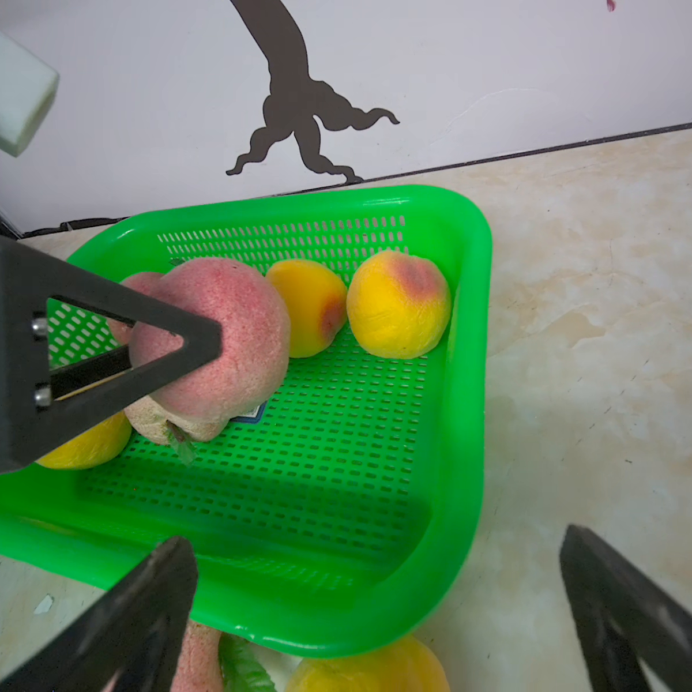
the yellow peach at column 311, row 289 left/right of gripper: Left.
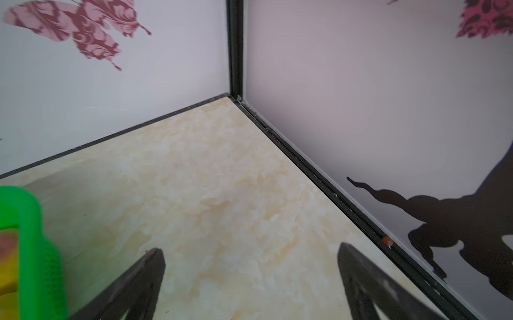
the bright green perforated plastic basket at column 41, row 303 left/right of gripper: Left.
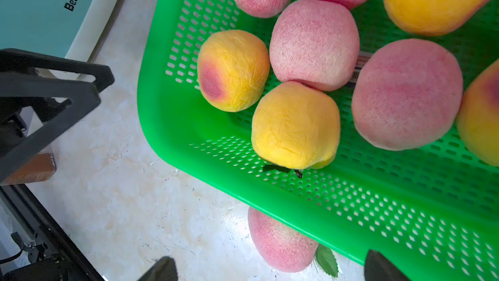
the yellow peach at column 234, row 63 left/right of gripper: Left.
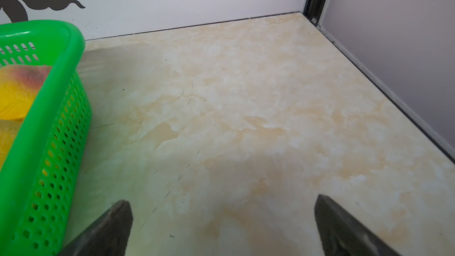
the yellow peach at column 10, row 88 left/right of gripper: Left.
